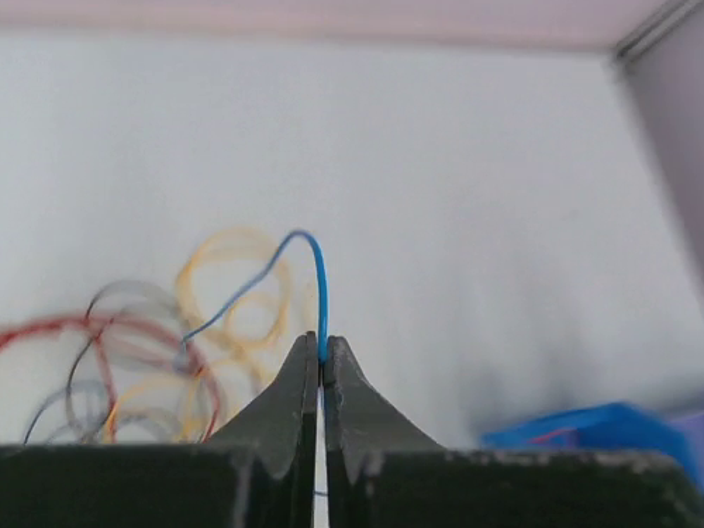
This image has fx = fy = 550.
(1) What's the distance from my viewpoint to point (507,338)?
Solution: 0.582 m
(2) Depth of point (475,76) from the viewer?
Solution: 0.691 m
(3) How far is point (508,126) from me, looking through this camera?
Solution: 0.682 m
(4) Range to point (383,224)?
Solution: 0.576 m
